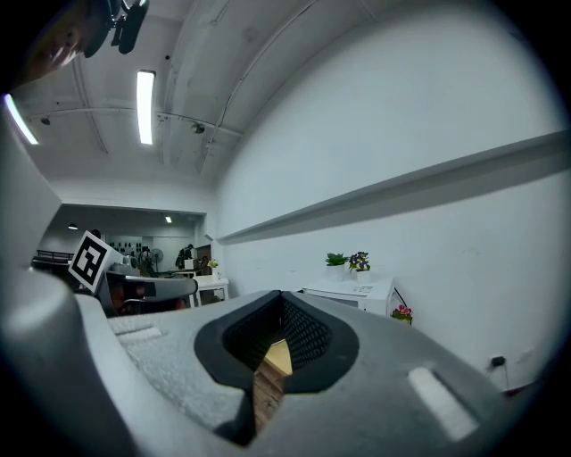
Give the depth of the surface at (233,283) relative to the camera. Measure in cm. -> 240.5 centimetres
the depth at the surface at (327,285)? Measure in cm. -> 70.1 centimetres
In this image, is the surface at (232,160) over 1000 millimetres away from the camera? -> yes
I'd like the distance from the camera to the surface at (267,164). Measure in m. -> 1.370 metres
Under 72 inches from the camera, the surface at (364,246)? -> yes
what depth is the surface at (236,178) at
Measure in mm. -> 2019 millimetres
